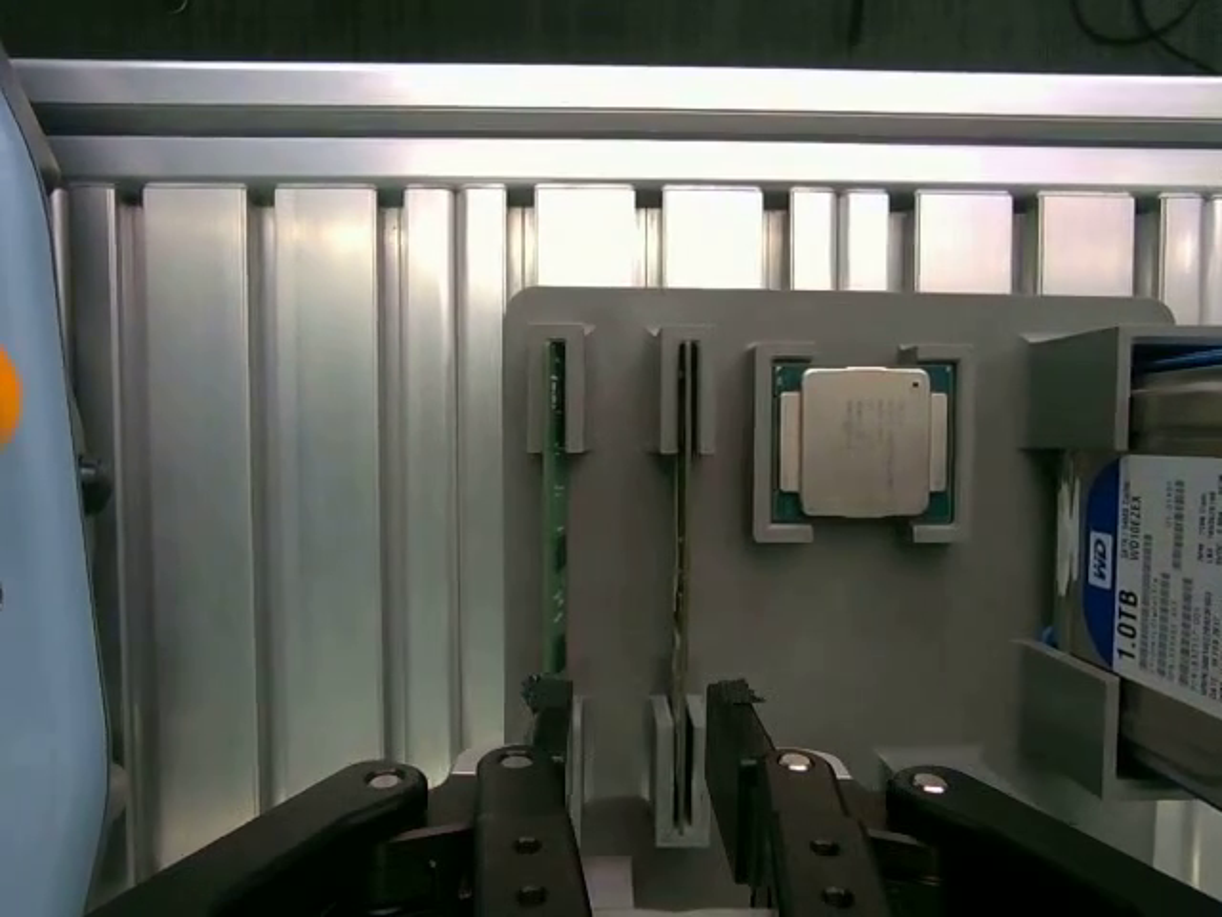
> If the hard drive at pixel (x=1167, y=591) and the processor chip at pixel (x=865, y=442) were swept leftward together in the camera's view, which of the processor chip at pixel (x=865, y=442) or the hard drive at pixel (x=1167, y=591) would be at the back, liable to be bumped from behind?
the hard drive
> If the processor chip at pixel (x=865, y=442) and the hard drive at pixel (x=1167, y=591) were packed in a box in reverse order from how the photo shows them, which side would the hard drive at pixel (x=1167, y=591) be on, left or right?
left
